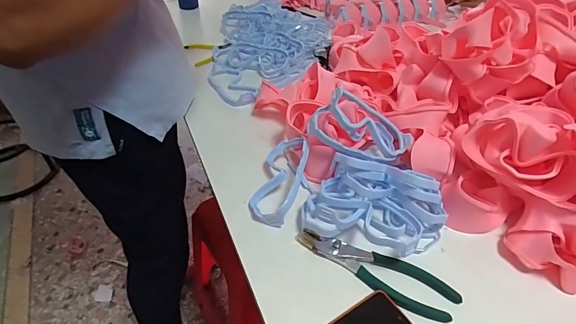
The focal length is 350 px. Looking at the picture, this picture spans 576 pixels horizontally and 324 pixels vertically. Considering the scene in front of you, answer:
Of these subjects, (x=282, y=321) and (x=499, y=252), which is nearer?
(x=282, y=321)

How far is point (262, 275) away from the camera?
44.7cm

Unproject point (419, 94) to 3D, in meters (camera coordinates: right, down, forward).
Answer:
(0.235, -0.121, 0.630)

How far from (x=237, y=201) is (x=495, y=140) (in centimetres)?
38.0

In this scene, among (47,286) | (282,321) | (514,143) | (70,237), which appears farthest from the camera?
(70,237)

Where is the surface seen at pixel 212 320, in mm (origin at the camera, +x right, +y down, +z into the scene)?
(-247, 520, 1152)

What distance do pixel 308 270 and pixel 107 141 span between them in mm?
384

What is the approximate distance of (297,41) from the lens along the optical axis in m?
0.909

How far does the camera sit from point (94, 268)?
1.305m

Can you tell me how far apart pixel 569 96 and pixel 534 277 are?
0.927 ft

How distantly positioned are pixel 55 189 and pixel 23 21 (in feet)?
4.795

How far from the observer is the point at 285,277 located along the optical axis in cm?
46.5

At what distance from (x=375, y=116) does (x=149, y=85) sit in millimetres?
378

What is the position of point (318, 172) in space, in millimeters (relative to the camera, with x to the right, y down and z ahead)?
(49, 16, 561)

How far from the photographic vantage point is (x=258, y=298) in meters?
0.420

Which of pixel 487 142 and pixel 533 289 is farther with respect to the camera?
pixel 487 142

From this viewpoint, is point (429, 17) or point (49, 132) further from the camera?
point (429, 17)

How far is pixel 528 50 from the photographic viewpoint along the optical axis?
566mm

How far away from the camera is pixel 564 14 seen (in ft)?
2.007

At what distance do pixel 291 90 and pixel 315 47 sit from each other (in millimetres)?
305

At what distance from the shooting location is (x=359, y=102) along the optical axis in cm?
56.7

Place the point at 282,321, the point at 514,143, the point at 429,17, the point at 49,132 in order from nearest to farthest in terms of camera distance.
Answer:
the point at 282,321, the point at 514,143, the point at 49,132, the point at 429,17

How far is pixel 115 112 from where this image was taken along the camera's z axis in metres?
0.564
